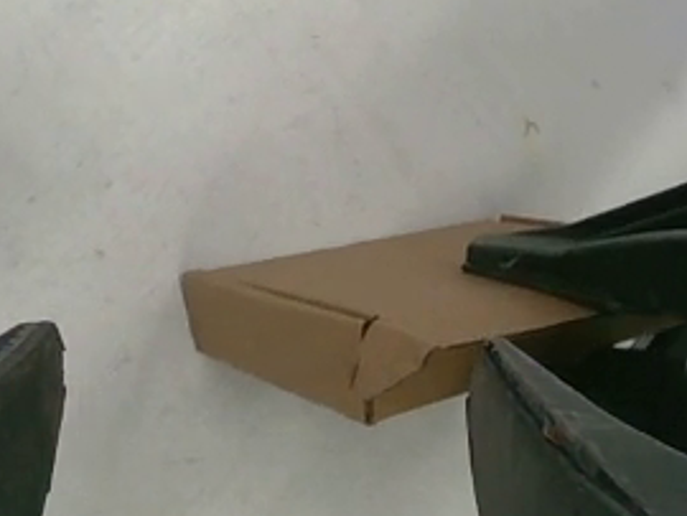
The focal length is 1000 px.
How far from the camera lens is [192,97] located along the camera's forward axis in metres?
0.303

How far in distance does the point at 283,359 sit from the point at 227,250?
0.193 ft

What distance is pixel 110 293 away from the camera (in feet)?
0.932

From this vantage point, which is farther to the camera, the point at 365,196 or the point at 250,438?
the point at 365,196

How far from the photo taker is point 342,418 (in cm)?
33.4

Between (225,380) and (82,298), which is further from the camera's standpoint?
(225,380)

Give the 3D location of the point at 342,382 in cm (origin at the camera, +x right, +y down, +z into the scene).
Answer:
(-0.1, 3.0, 24.4)

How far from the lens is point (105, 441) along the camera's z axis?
0.282 meters

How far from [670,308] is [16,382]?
0.155 meters

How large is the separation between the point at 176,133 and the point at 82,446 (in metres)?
0.096

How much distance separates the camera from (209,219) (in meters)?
0.305

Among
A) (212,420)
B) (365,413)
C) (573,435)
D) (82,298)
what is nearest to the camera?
(573,435)

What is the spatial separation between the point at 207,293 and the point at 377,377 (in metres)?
0.074

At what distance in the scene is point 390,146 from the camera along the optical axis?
1.153 feet

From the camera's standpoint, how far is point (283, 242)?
322 mm

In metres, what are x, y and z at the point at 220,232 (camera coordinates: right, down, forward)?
(-0.038, -0.008, 0.307)

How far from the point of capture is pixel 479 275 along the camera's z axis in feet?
0.942

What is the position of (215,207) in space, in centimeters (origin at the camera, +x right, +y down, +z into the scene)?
(-4.0, -1.6, 30.7)

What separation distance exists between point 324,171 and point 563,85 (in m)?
0.128

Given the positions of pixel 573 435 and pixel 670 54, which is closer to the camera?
pixel 573 435

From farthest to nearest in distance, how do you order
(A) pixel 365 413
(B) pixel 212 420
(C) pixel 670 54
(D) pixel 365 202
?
1. (C) pixel 670 54
2. (D) pixel 365 202
3. (B) pixel 212 420
4. (A) pixel 365 413

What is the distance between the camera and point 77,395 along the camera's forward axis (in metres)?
0.277

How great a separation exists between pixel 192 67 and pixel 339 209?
2.75 inches
